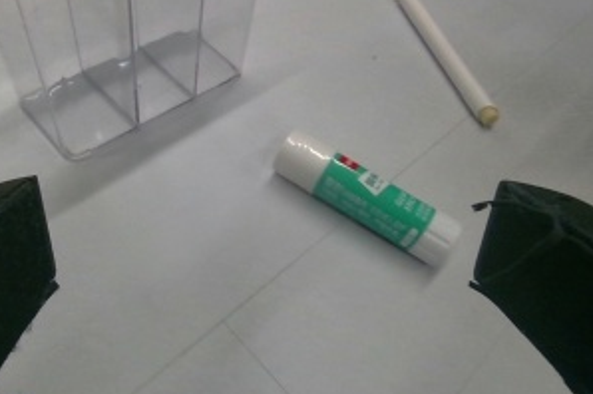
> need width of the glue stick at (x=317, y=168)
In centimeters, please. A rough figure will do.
The glue stick at (x=317, y=168): about 2 cm.
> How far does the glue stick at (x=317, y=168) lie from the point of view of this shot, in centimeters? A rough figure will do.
Approximately 22 cm.
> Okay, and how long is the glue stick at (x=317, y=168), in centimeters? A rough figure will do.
About 9 cm, I think.
